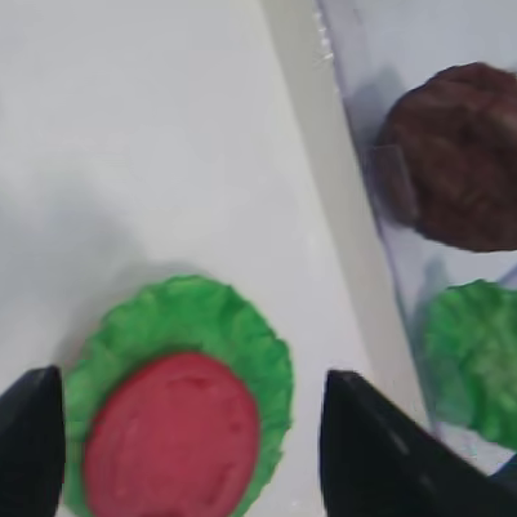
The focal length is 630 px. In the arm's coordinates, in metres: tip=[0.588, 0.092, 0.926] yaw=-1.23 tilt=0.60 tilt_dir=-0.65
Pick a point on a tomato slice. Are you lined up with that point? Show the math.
Tomato slice: pixel (173, 451)
Where the gripper would land if lowered vertically: (6, 303)
Offset right in the picture ≈ 0.060 m
Offset up in the picture ≈ -0.062 m
Picture right, in the arm's axes = (cos(yaw), sin(yaw)) = (cos(-1.23), sin(-1.23)) = (0.334, -0.942)
Picture up, in the arm's axes = (-sin(yaw), cos(yaw)) = (0.942, 0.334)
Move = offset right × picture right + offset up × picture up = 0.060 × (0.334, -0.942) + (-0.062) × (0.942, 0.334) = (-0.038, -0.077) m
New position = tip + move = (0.588, 0.092) + (-0.038, -0.077) = (0.550, 0.015) m
Length of the move = √((-0.038)² + (-0.077)²) = 0.086 m
Lined up (within 0.02 m)? 0.086 ≥ 0.02, so no
